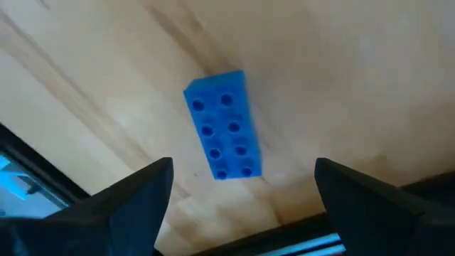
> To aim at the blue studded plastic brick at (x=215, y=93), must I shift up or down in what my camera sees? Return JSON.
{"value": "up"}
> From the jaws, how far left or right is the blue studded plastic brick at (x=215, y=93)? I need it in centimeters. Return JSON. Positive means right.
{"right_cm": -1.6}
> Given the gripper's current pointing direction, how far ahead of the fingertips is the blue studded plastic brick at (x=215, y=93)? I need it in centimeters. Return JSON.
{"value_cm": 2.0}
